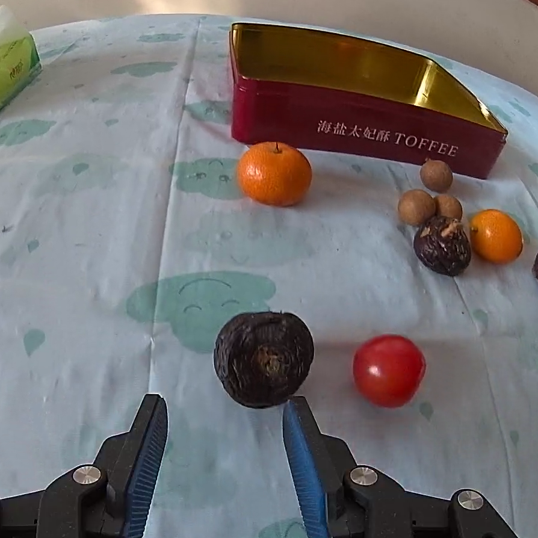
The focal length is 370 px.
If the red cherry tomato at x=388, y=369 were turned to face away from the dark wrinkled fruit at x=262, y=360, which way would it face in the image, right or left?
(a) right (b) left
a
Relative to the red cherry tomato at x=388, y=369, is the camera's pointing error a leftward one?
(a) no (b) yes
b
